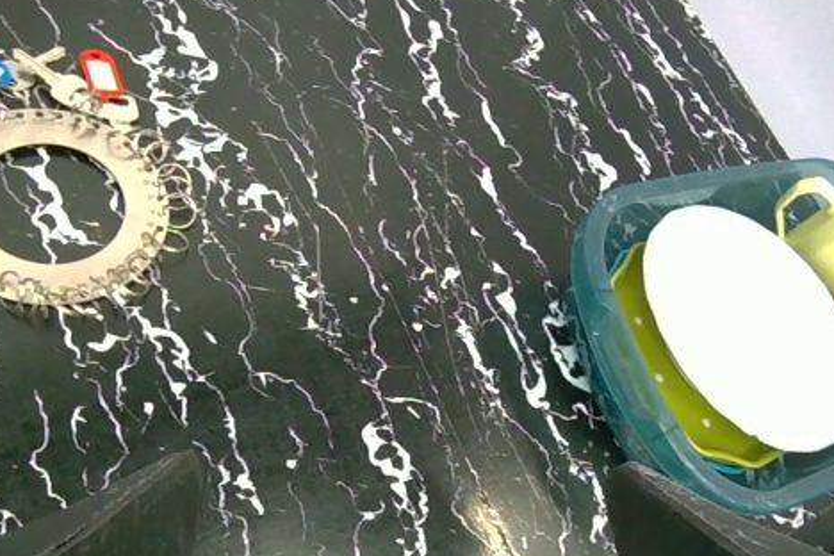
Q: hmm, the bin seen at column 588, row 277... left of my hand or right?
A: In this image, the bin seen at column 588, row 277 sits on the gripper's right.
Q: Estimate how much forward motion is left before the fingertips come level with the bin seen at column 588, row 277.
A: Ignoring sideways offset, the bin seen at column 588, row 277 is ahead of the fingertips along the gripper's pointing direction by 26.9 cm.
